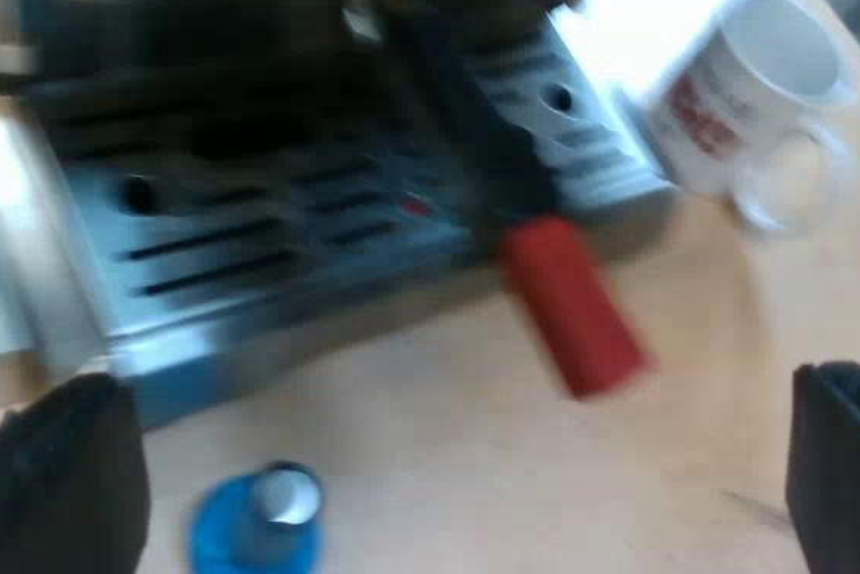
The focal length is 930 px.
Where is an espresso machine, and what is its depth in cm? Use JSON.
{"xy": [220, 188], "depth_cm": 38.1}
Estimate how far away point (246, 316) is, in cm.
35.9
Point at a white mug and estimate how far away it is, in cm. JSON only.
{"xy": [754, 88], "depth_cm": 49.1}
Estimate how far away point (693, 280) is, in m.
0.526
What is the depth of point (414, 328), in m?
0.445
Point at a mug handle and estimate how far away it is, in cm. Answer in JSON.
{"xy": [748, 182], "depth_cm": 56.5}
